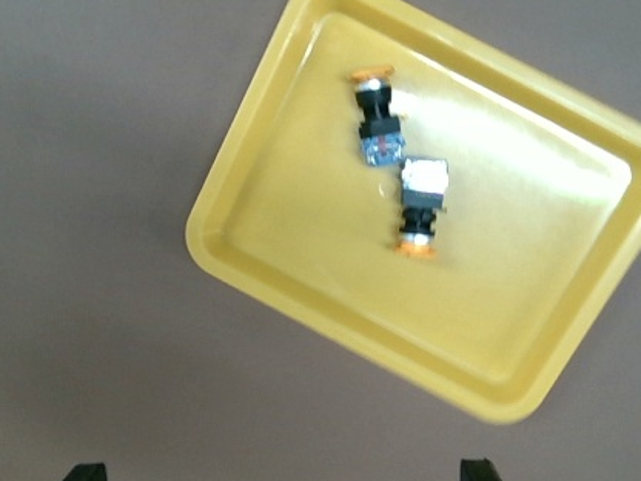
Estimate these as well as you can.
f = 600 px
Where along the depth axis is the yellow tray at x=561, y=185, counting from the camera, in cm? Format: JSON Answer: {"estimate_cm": 49}
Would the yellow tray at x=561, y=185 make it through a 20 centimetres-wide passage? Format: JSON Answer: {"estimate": false}
